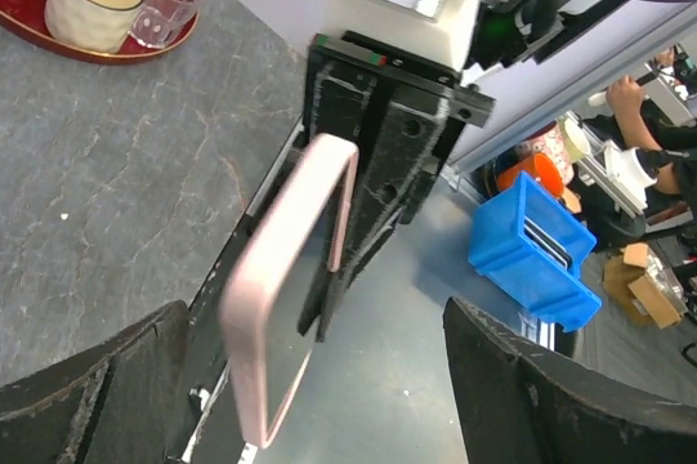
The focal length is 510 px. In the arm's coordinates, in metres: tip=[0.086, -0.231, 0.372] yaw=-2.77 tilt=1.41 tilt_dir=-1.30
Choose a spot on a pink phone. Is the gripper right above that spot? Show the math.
Pink phone: at (267, 288)
Going straight down, the gripper lands at: (79, 441)
Error right in the picture ≈ -0.026 m, after correcting for the viewing angle (in raw pixels, the point is right of the landing spot)
Error up in the picture ≈ -0.009 m, after correcting for the viewing angle (in raw pixels, the point is above the landing spot)
Picture right, in the arm's axes = (cos(yaw), sin(yaw)) = (cos(-2.77), sin(-2.77)) = (-0.932, -0.363)
Picture up, in the arm's axes = (-sin(yaw), cos(yaw)) = (0.363, -0.932)
Move = error right * picture right + error up * picture up = -0.026 * (-0.932, -0.363) + (-0.009) * (0.363, -0.932) = (0.021, 0.018) m
Goal = tip + move = (0.086, -0.231) + (0.021, 0.018) = (0.107, -0.213) m
Length of the move = sqrt(0.021^2 + 0.018^2) = 0.028 m
Lined up (within 0.02 m)? 0.028 >= 0.02, so no
